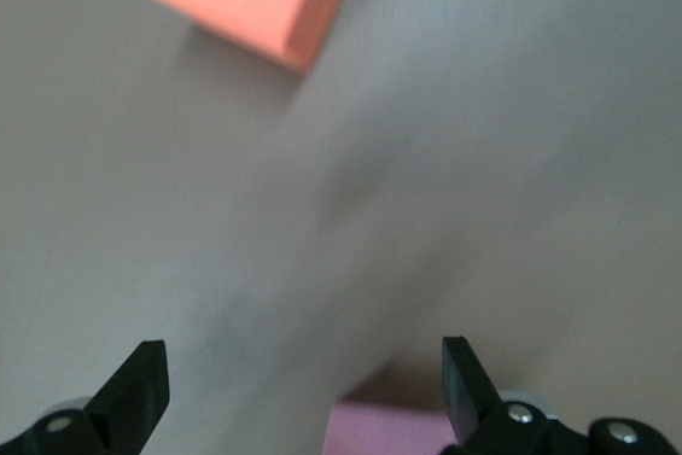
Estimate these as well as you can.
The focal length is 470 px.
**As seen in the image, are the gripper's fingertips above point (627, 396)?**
Yes.

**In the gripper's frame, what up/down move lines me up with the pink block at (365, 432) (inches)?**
Move the gripper 2.7 inches down.

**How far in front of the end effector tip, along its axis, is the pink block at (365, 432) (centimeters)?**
Around 4.8 centimeters to go.

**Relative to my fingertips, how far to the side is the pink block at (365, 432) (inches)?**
1.0 inches right, more or less.

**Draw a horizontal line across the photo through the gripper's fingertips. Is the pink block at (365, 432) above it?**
No.

